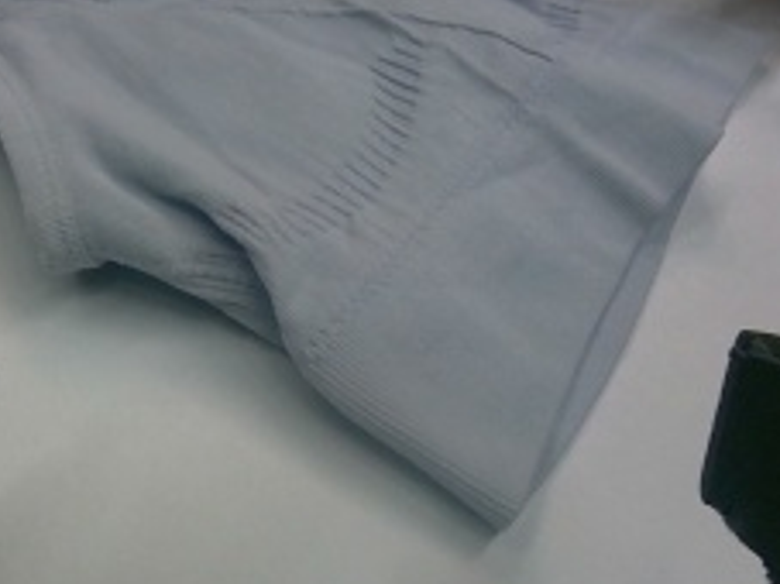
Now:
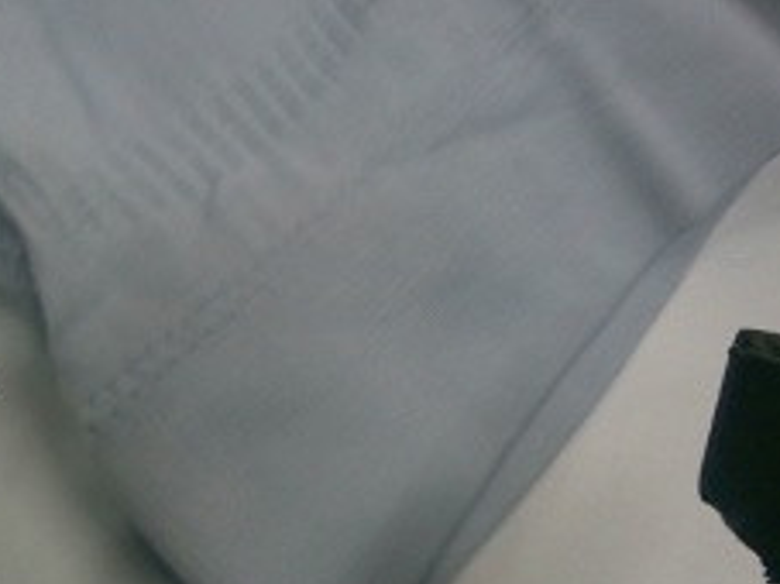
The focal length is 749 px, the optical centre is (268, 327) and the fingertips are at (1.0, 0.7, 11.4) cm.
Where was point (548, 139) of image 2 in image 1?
[547, 176]
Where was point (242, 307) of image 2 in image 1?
[390, 280]
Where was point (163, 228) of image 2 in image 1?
[328, 241]
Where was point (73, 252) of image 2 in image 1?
[281, 256]
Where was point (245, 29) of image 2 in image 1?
[339, 130]
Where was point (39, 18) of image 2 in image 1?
[208, 145]
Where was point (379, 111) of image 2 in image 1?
[437, 169]
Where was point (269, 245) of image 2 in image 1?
[395, 246]
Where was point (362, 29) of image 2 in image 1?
[413, 124]
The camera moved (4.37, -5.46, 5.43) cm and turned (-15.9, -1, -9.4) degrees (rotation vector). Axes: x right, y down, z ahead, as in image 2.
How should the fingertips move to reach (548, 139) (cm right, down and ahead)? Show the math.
Same point in image 1: (547, 176)
Lens distortion: small
With the camera's turn undone = (547, 176) rotated by (15.9, 1, 9.4) degrees = (630, -4)
Parallax in y = -4 − 139 = -143 px
Pixels from centre = -4 − 327 = -331 px
Depth = (focal length × move down − pixels from centre × move ahead) / parallax = (749 × (-5.46) − (-331) × 5.43) / (-143) = (-4089.54 − (-1797.33)) / (-143) = -2292.21 / (-143) = 16.0 cm
Right of the camera = (x − centre x) × depth / focal length = (548 − 268) × 16.0 / 749 = 6.0 cm
Down from the camera = (y − centre y) × depth / focal length = (139 − 327) × 16.0 / 749 = -4.0 cm
Offset = (right, down, depth) − fingertips = (6.0, -4.0, 16.0) − (1.0, 0.7, 11.4) = (5.0, -4.7, 4.6) cm
Is that point where the fingertips would close? no
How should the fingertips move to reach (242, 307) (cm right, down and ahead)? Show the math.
Same point in image 1: (390, 280)
Lens distortion: small
With the camera's turn undone = (390, 280) rotated by (15.9, 1, 9.4) degrees = (435, 86)
Parallax in y = 86 − 307 = -221 px
Pixels from centre = 86 − 327 = -241 px
Depth = (focal length × move down − pixels from centre × move ahead) / parallax = (749 × (-5.46) − (-241) × 5.43) / (-221) = (-4089.54 − (-1308.63)) / (-221) = -2780.91 / (-221) = 12.6 cm
Right of the camera = (x − centre x) × depth / focal length = (242 − 268) × 12.6 / 749 = -0.4 cm
Down from the camera = (y − centre y) × depth / focal length = (307 − 327) × 12.6 / 749 = -0.3 cm
Offset = (right, down, depth) − fingertips = (-0.4, -0.3, 12.6) − (1.0, 0.7, 11.4) = (-1.4, -1.0, 1.2) cm
Is that point where the fingertips would close? no
